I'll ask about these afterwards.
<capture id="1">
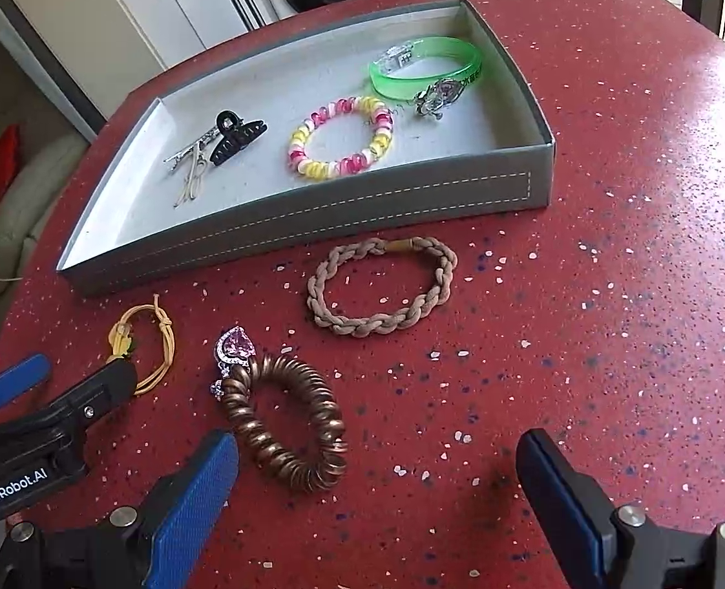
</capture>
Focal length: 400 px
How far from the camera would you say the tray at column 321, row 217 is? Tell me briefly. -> I'd estimate 0.172 m.
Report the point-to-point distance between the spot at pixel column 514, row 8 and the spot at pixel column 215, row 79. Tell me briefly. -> Somewhere around 0.286 m.
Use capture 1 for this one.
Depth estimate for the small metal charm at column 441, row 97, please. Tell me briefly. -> Estimated at 0.205 m.
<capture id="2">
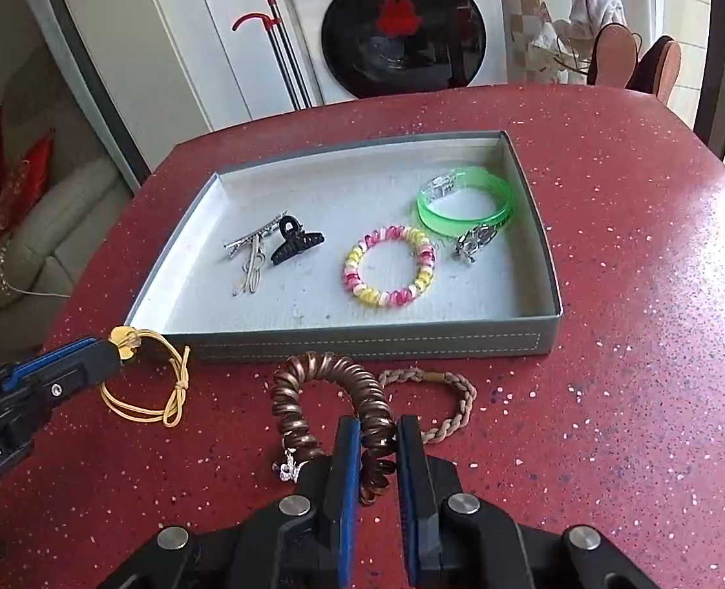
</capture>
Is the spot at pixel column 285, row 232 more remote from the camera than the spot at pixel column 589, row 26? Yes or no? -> No.
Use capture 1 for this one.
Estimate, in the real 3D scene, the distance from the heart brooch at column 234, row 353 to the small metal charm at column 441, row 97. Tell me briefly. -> roughly 0.174 m
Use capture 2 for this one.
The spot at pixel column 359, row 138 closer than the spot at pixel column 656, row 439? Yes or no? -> No.
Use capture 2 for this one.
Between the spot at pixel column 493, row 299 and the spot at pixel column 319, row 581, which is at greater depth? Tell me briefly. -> The spot at pixel column 493, row 299 lies farther out.
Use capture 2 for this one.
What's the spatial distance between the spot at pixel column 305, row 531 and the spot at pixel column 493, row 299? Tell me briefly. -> Somewhere around 0.202 m.
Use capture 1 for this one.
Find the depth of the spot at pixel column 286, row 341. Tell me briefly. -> Its depth is about 0.166 m.
